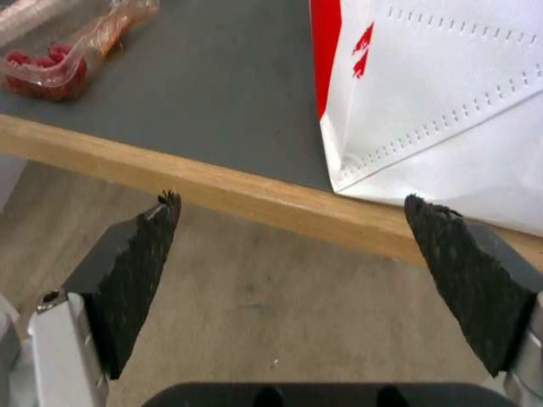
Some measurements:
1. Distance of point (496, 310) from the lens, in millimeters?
Around 79 mm
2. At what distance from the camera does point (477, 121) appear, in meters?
Around 0.16 m
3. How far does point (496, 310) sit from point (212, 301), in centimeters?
Around 94 cm
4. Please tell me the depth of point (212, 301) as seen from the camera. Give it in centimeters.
Around 95 cm
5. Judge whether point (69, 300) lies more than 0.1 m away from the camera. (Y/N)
N
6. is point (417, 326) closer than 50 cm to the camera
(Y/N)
N
